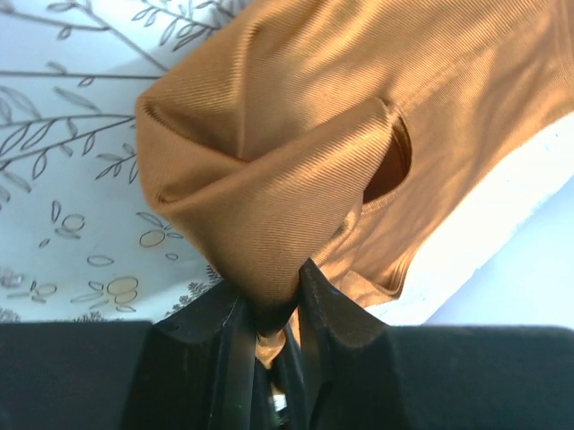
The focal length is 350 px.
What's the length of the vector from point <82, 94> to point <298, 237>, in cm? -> 6.8 cm
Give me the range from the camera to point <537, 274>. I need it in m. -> 0.512 m
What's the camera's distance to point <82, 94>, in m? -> 0.078 m
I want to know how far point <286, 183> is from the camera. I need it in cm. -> 9.8 cm
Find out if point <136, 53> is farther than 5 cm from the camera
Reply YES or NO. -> YES
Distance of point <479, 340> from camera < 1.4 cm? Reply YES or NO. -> NO
